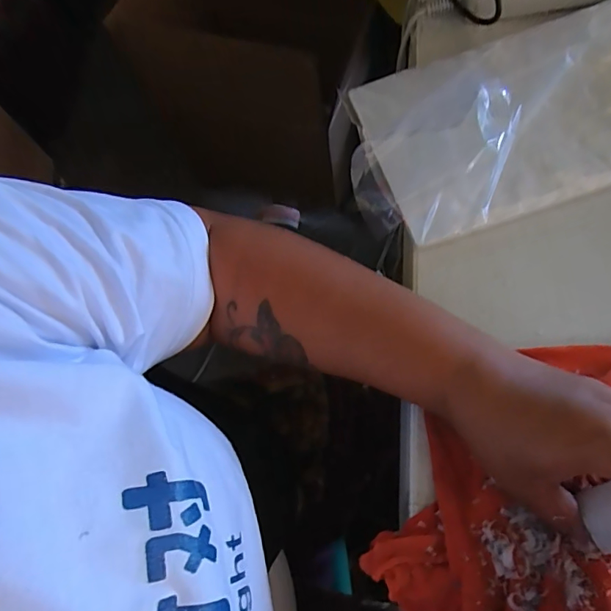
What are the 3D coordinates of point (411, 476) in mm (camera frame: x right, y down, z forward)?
(67, 108, 273)

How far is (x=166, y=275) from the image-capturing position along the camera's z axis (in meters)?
0.268

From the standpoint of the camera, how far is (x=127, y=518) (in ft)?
0.608

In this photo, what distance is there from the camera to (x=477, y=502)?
253 millimetres

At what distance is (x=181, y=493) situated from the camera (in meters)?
0.197

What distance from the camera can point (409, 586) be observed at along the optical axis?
0.761ft

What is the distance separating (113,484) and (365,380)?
0.149 meters

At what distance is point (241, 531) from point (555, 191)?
31.4cm

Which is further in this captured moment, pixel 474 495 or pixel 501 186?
pixel 501 186

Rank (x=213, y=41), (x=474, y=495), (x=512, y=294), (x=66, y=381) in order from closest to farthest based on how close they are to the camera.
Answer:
1. (x=66, y=381)
2. (x=474, y=495)
3. (x=512, y=294)
4. (x=213, y=41)

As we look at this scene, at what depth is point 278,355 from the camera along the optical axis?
0.303 metres

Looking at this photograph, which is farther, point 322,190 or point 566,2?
point 322,190

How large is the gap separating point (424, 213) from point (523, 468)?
0.189 metres

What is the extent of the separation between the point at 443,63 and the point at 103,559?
415 mm

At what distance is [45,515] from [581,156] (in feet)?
1.294

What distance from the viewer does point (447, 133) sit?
0.314 m

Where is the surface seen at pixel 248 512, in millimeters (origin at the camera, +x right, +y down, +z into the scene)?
(-29, 111, 238)

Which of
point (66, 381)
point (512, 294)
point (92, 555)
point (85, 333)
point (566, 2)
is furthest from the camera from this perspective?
point (566, 2)

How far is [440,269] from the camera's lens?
1.079 feet

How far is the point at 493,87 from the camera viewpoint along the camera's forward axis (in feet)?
1.178

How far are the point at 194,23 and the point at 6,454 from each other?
0.932m

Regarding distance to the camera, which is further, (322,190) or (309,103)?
(322,190)

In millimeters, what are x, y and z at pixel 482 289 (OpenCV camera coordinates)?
(127, -10, 319)
